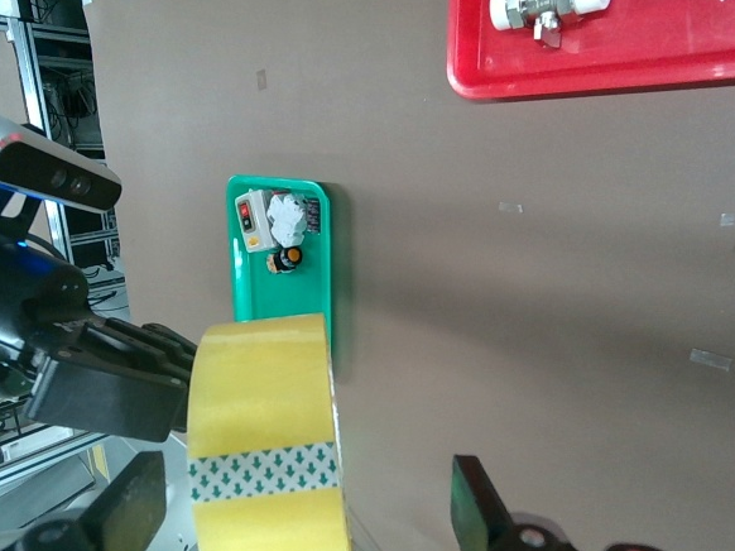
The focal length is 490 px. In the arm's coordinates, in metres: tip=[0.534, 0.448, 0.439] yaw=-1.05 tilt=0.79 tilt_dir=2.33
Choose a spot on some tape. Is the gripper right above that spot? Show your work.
Tape: at (269, 449)
Where the gripper would land: (313, 465)
Error right in the picture ≈ -0.013 m
Error up in the picture ≈ 0.005 m
Picture right, in the arm's axes = (cos(yaw), sin(yaw)) = (cos(-1.05), sin(-1.05)) = (0.498, -0.867)
Picture up, in the arm's axes = (-sin(yaw), cos(yaw)) = (0.867, 0.498)
Move = error right · picture right + error up · picture up = -0.013 · (0.498, -0.867) + 0.005 · (0.867, 0.498) = (-0.002, 0.014) m
Goal = tip + move = (0.534, 0.448) + (-0.002, 0.014) = (0.532, 0.462) m
Length of the move = √((-0.002)² + 0.014²) = 0.014 m
Lined up (within 0.02 m)? 0.014 < 0.02, so yes
